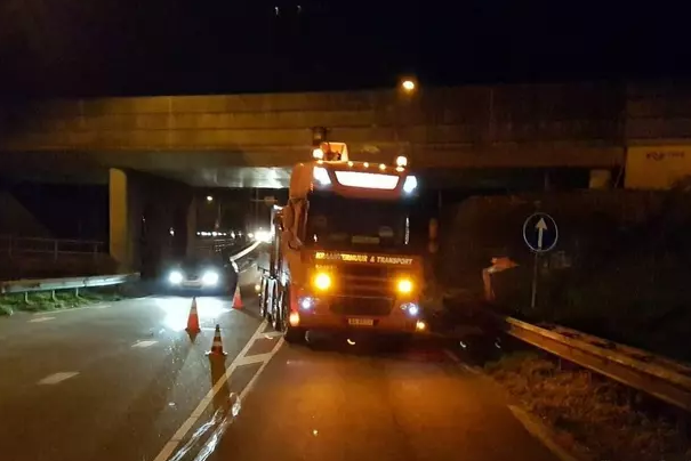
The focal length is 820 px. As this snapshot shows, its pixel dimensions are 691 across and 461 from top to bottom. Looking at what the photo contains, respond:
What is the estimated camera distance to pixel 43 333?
1783cm

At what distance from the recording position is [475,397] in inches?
450

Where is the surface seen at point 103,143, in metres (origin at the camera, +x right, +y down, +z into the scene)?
(-9.62, -3.48, 32.53)

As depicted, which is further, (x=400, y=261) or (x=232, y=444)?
(x=400, y=261)

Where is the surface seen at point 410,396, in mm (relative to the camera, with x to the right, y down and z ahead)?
(903, 2303, 11385)

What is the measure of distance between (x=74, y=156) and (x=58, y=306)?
10.7 metres

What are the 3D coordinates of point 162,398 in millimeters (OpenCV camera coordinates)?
(-2341, 2157, 10556)

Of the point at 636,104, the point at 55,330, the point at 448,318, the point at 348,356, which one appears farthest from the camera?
the point at 636,104

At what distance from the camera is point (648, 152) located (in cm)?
2779

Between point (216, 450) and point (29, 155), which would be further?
point (29, 155)

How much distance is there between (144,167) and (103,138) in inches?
130

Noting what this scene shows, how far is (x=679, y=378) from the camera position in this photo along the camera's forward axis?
27.4 feet

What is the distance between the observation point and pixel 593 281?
20175mm

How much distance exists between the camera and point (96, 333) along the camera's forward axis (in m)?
18.1

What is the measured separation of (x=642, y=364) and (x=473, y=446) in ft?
7.83

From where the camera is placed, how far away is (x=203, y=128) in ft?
103

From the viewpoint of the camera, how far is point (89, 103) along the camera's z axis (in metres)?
32.5

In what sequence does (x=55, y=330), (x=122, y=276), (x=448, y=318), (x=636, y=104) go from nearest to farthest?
(x=55, y=330)
(x=448, y=318)
(x=636, y=104)
(x=122, y=276)

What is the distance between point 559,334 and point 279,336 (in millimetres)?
7146

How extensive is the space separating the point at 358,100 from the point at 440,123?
317 cm

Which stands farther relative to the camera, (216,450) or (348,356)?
(348,356)

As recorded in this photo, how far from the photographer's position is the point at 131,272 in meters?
37.5

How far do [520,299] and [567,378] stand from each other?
11973 mm
